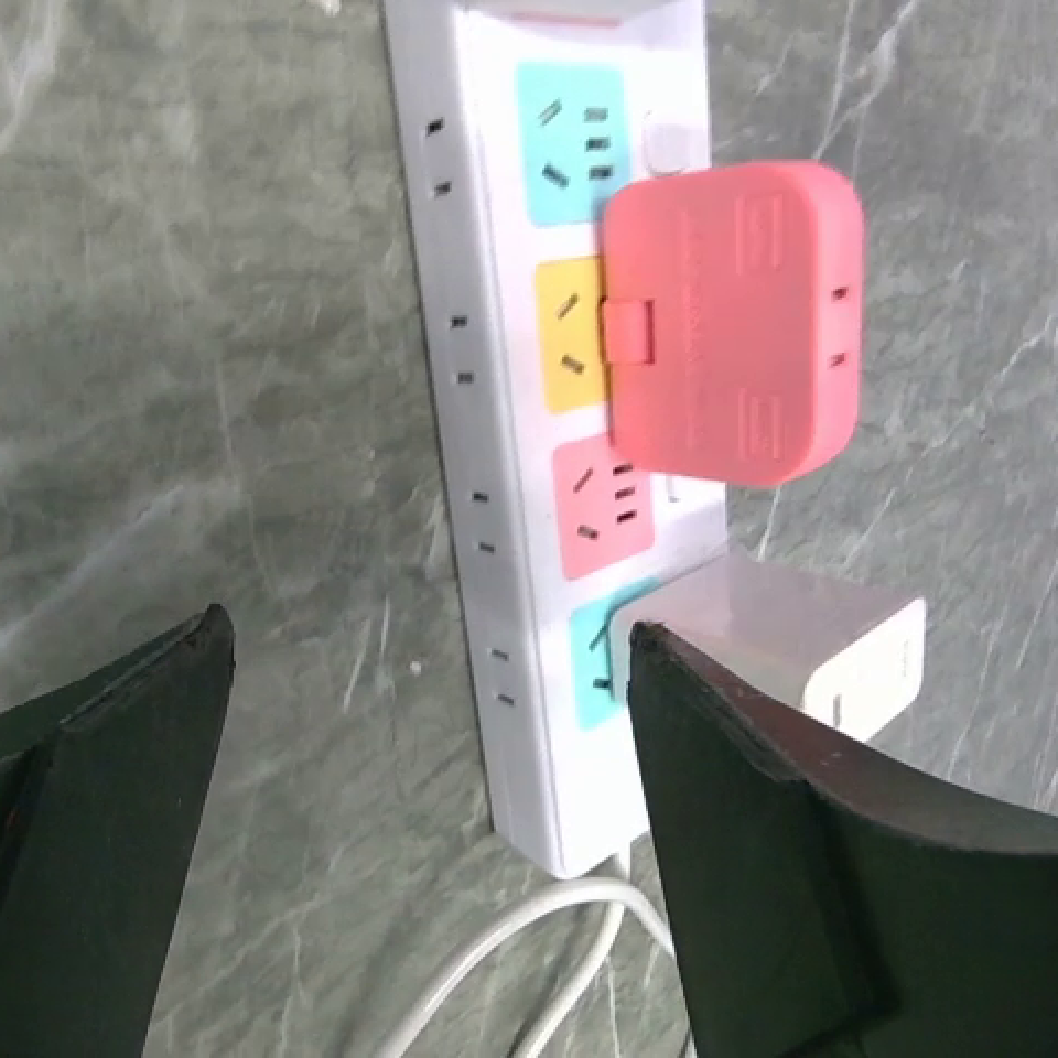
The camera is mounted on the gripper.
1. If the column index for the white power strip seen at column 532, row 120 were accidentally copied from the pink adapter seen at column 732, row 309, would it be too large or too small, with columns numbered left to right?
Too large.
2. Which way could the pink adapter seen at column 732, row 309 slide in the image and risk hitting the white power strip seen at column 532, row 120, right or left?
Left.
